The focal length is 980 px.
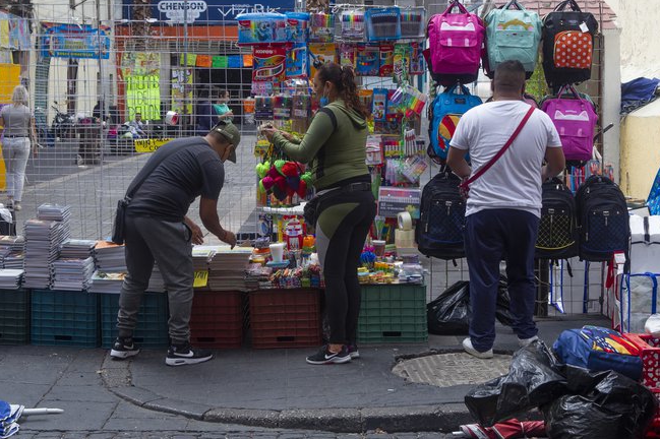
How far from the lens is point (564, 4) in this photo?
24.8 ft

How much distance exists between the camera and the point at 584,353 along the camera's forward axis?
4844mm

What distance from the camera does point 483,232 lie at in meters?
6.32

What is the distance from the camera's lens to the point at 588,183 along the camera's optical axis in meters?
7.22

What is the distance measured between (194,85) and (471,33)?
111 inches

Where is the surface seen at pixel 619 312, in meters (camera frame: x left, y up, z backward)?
(-2.08, -0.67, -7.04)

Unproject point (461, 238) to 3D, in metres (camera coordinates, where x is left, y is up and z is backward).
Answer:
(-0.95, -0.14, -7.14)

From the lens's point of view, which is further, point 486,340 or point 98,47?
point 98,47

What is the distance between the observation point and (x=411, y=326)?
7.05 meters

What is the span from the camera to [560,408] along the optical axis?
4.80 m

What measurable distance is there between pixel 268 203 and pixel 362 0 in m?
40.0

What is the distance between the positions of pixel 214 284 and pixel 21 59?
10.5 meters

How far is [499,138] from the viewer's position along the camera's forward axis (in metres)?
6.22

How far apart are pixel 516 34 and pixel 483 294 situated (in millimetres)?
2042

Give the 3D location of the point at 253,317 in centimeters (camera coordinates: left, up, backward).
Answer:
(54, -70, -698)

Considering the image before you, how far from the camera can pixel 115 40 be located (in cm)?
952

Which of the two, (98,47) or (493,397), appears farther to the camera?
(98,47)

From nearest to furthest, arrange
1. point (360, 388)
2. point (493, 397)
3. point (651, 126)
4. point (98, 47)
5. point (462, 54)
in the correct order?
point (493, 397) → point (360, 388) → point (462, 54) → point (98, 47) → point (651, 126)

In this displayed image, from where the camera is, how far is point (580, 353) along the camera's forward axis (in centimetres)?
487

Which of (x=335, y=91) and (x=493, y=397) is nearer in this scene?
(x=493, y=397)

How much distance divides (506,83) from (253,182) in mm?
5744

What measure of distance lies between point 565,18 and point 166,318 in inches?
145

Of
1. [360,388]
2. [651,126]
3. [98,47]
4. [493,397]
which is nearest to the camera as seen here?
[493,397]
